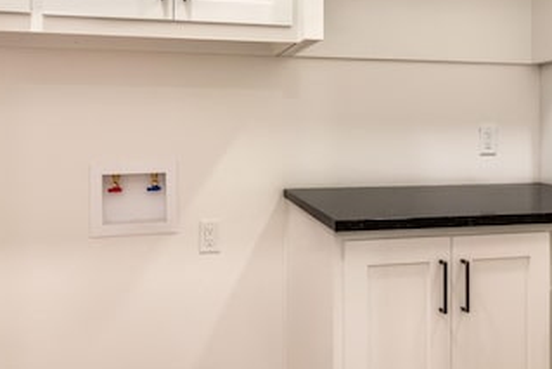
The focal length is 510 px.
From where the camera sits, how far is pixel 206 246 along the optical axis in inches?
76.8

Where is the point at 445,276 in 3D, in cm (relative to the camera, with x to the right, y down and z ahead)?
(47, 25, 144)

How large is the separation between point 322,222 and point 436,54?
99cm

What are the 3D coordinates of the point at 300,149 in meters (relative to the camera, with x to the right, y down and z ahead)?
(0.09, -0.14, 1.97)

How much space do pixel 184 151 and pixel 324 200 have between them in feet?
1.85

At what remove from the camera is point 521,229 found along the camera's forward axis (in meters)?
1.47

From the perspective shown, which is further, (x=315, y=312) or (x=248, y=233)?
(x=248, y=233)

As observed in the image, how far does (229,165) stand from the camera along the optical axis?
6.34 feet

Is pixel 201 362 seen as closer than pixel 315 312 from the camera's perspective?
No

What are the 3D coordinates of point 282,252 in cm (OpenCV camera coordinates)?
(3, 25, 202)

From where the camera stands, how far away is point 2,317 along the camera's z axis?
1.84 meters

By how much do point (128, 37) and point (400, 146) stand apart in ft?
3.66

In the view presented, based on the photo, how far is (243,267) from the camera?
1.99 m

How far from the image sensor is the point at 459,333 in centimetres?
148

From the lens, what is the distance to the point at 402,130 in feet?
6.68

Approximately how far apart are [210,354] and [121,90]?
1.03 meters

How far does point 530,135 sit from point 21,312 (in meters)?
2.09

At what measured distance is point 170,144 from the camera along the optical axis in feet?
6.18

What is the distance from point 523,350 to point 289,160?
982 millimetres

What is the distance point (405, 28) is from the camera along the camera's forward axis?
197cm
